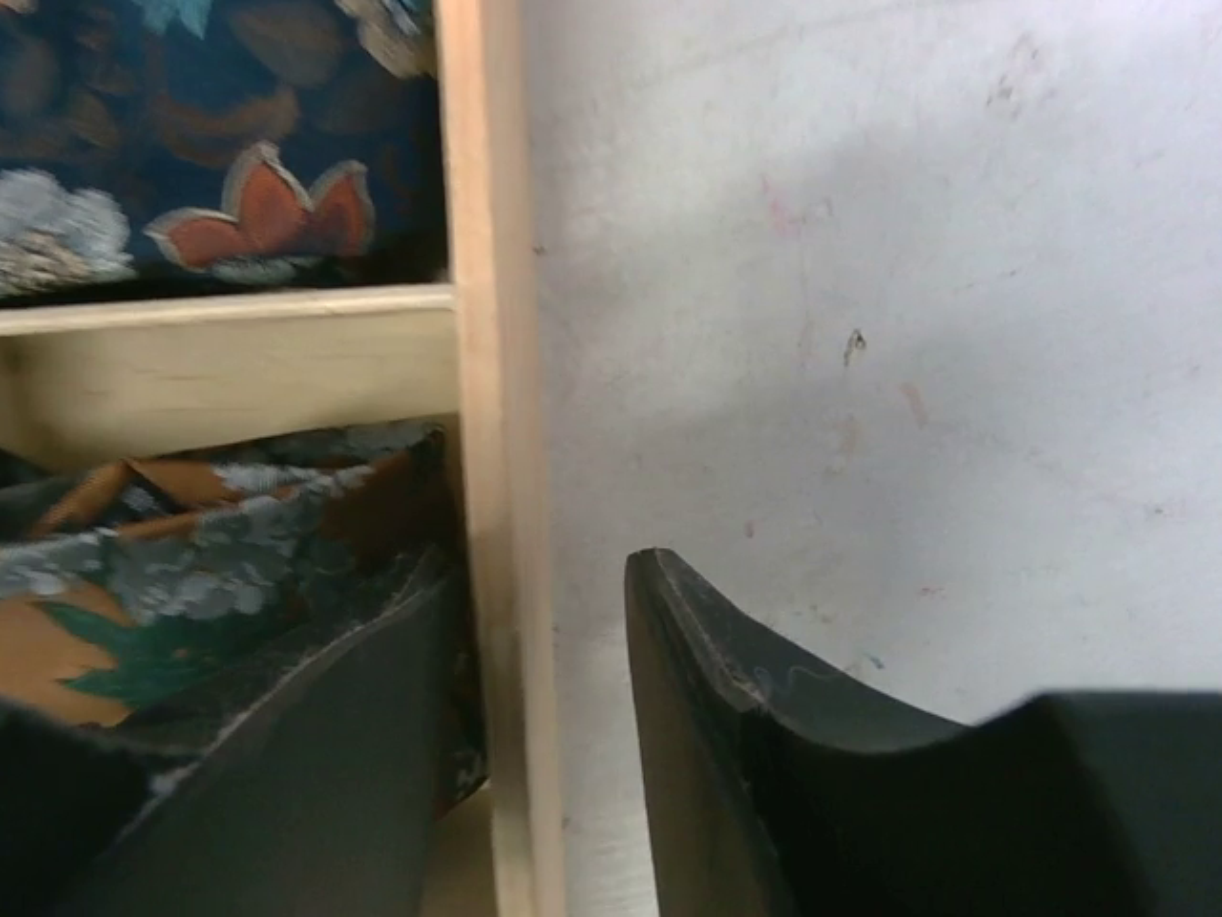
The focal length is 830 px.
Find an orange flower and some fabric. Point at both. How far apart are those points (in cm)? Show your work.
Orange flower: pixel (283, 218), depth ≈ 11.1 cm
Fabric: pixel (58, 151), depth ≈ 10.5 cm
Gap across the image ≈ 2.8 cm
Depth gap = 11.1 − 10.5 = 0.6 cm
Total distance = √(gap across the image² + depth gap²) = √(2.8² + 0.6²) = 2.9 cm
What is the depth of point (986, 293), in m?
0.15
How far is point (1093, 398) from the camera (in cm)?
15.7
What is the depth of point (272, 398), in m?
0.16
